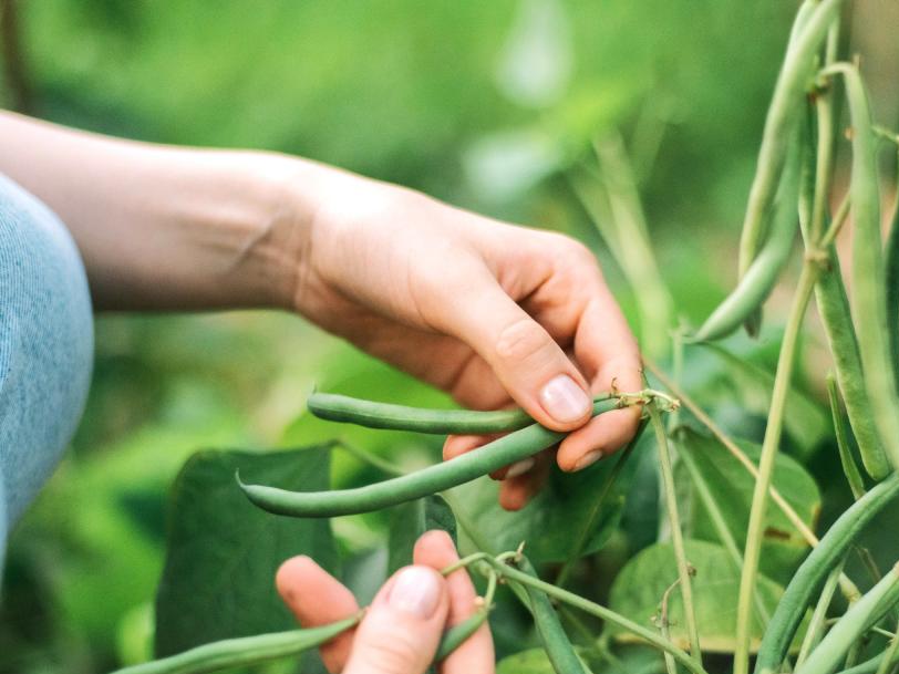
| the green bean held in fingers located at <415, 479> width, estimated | 0.3 inches |
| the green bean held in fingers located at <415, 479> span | 5.0 inches |
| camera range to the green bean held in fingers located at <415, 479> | 20.7 inches |
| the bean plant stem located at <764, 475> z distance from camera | 20.5 inches |
